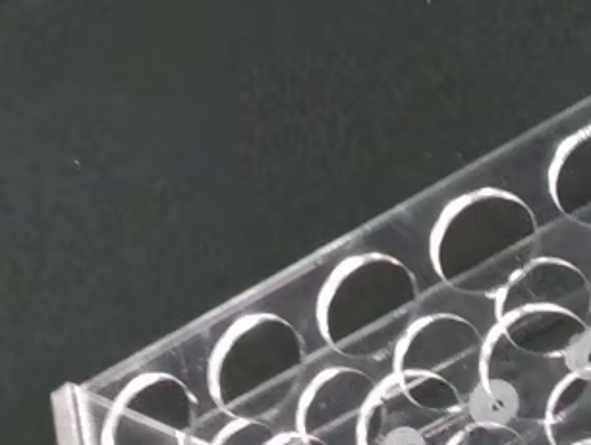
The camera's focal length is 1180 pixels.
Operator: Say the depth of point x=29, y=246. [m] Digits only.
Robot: 0.362
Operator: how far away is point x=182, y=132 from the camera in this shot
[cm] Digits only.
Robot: 35.1
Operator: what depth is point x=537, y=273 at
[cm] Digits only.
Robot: 27.1
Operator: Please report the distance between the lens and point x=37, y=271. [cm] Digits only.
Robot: 35.6
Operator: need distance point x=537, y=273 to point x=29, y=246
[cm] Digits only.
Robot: 16.3
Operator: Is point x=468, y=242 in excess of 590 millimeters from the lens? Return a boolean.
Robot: false
